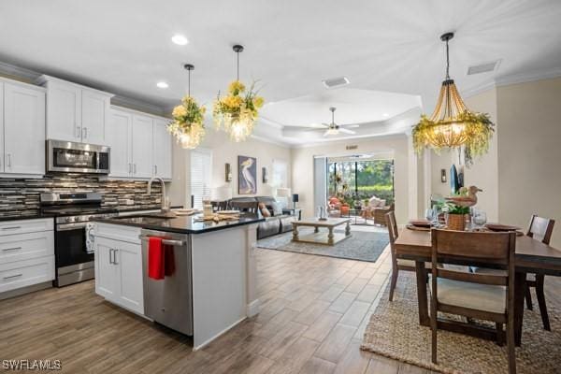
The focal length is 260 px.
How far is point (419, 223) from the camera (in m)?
2.93
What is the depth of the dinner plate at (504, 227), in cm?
261.5
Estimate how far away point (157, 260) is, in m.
2.19
